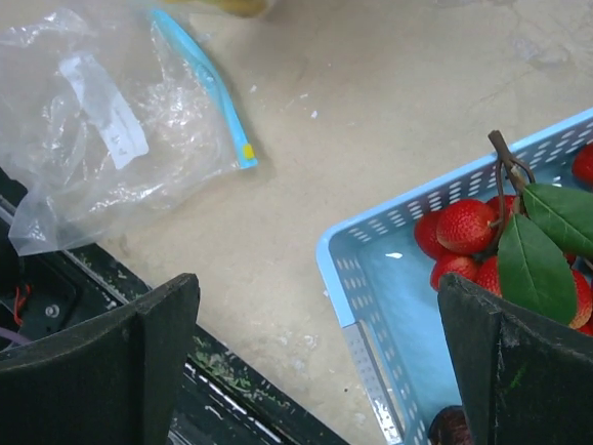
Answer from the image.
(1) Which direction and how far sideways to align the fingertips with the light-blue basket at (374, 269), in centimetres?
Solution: Right 4.6 centimetres
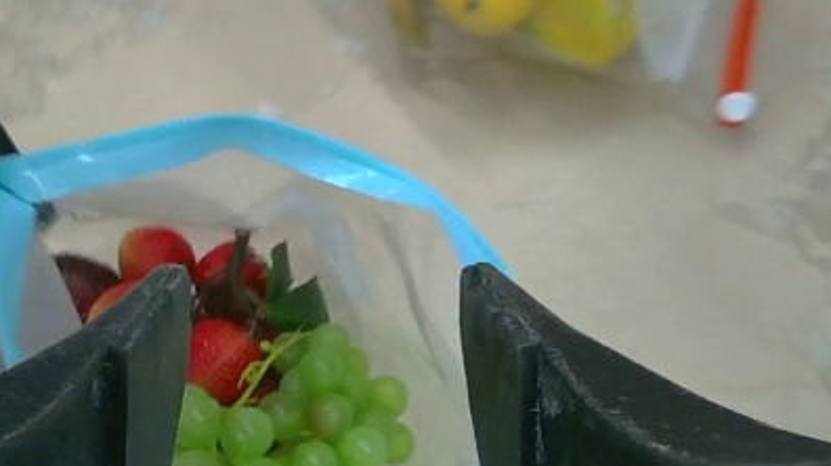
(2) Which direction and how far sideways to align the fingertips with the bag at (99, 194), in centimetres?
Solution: Left 5.9 centimetres
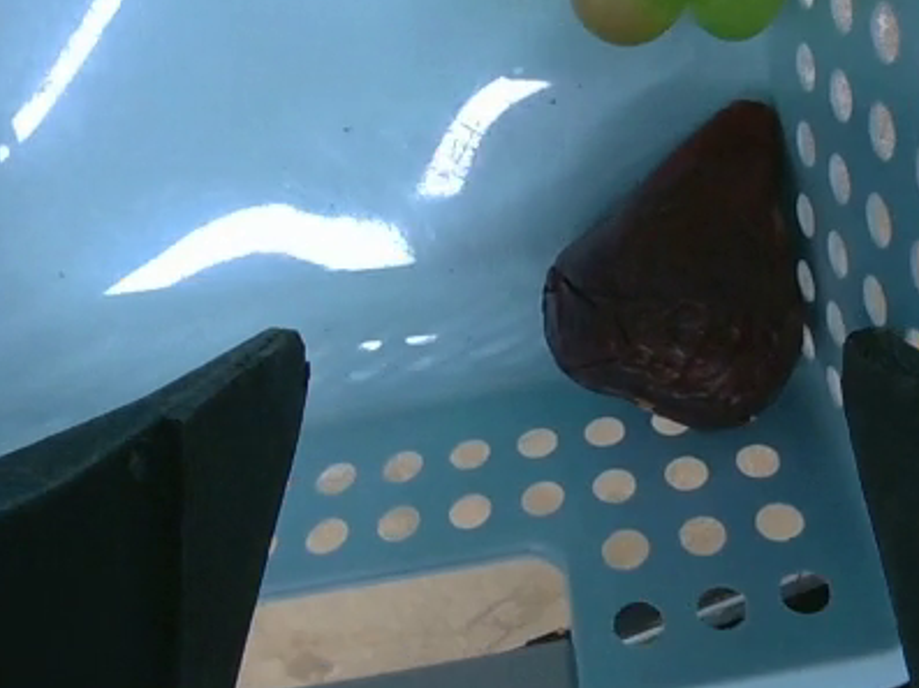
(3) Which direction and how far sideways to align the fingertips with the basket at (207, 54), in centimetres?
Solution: Left 6.9 centimetres
